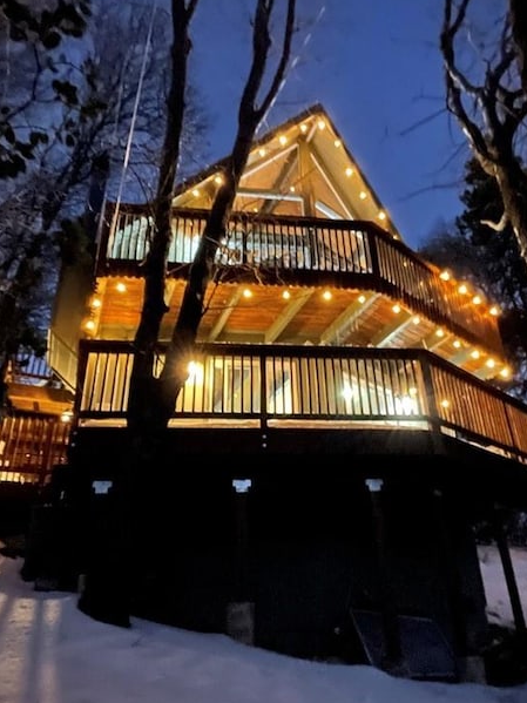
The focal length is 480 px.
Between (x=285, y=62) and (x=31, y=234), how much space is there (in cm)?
508

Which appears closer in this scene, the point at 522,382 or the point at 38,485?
the point at 38,485

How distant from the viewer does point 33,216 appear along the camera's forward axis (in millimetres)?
9111

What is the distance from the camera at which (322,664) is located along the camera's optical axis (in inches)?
192

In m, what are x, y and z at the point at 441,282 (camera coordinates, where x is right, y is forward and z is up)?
(4.53, 12.23, 1.73)

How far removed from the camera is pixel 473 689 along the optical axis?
538 cm

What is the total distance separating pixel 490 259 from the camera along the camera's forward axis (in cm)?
2414

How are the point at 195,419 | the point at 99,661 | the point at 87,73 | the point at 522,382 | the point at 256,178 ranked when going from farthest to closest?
the point at 522,382, the point at 256,178, the point at 195,419, the point at 87,73, the point at 99,661

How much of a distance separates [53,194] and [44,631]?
1200cm

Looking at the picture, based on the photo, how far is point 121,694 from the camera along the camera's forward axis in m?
3.45

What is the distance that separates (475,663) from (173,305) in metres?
8.56

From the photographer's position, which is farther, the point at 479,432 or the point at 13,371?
the point at 13,371

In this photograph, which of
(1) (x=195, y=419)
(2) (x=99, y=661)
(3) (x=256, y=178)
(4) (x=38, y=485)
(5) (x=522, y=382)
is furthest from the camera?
(5) (x=522, y=382)

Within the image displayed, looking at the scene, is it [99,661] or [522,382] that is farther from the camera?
[522,382]

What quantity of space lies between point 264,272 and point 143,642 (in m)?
6.95

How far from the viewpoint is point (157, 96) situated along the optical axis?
615 inches

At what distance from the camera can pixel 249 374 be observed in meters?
8.88

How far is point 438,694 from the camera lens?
481cm

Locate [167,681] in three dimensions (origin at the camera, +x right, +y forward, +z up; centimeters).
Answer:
(-78, 379, -268)

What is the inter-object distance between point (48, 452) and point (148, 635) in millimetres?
6724

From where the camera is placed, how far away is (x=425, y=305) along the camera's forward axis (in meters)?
11.3

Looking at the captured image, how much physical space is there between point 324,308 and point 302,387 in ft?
11.8

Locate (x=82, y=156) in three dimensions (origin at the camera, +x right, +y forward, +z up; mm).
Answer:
(-5827, 16331, 6269)
